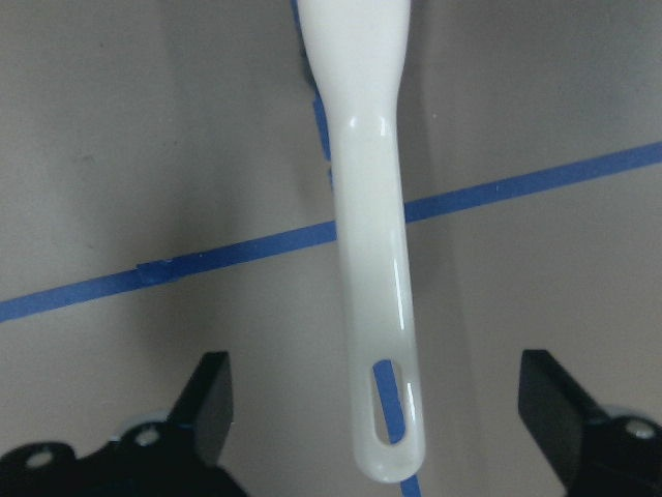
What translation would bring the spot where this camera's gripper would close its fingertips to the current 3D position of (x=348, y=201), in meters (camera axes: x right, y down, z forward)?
(-0.009, -0.054, 0.001)

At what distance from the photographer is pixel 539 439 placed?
0.427 ft

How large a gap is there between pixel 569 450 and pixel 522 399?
0.031 metres

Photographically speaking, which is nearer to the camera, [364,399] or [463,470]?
[364,399]

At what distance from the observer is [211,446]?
0.409 feet

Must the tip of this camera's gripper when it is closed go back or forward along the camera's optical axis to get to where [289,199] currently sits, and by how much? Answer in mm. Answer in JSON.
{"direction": "forward", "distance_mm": 65}

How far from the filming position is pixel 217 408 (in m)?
0.130

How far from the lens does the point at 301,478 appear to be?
26.2 centimetres

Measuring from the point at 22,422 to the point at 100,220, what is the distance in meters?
0.116

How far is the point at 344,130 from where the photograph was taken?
159 millimetres

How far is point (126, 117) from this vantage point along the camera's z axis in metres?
0.210

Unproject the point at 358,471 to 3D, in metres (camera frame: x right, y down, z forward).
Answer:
(0.010, 0.122, 0.263)

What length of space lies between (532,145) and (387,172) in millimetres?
102

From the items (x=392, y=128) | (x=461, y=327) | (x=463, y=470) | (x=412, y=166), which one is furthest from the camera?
(x=463, y=470)

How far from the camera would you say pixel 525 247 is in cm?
23.7

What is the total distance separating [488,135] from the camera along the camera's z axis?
0.729 feet

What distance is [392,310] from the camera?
16.2 centimetres

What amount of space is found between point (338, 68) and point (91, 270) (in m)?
0.152

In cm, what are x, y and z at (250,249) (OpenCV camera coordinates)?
(-4.2, 0.1, 22.8)

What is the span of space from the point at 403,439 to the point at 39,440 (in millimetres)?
195

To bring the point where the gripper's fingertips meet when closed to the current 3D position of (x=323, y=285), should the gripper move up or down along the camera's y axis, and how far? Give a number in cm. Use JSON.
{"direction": "up", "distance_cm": 2.0}

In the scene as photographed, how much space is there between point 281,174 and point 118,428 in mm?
153

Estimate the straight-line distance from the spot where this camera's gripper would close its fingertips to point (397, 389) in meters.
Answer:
0.099

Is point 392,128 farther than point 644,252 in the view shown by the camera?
No

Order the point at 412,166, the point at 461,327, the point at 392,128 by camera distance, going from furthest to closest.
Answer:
the point at 461,327
the point at 412,166
the point at 392,128

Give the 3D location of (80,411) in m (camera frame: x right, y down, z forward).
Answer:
(-0.131, 0.083, 0.244)

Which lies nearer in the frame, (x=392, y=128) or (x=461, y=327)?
(x=392, y=128)
